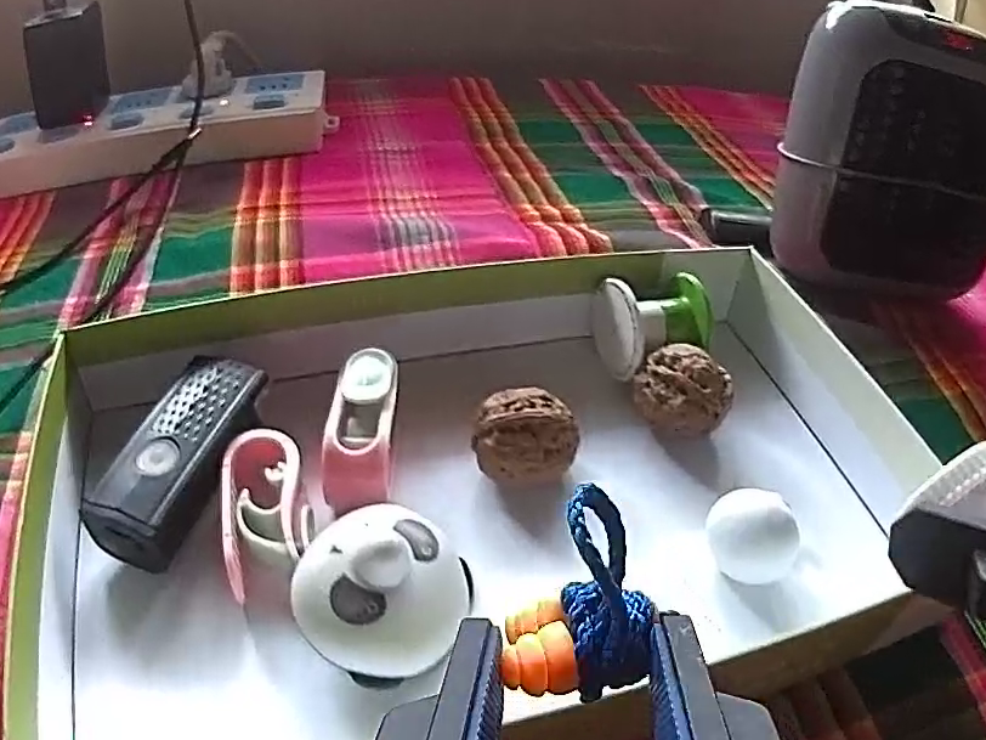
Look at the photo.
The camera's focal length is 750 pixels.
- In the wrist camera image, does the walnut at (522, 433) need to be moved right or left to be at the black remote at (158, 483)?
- Left
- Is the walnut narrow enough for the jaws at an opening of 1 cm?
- No
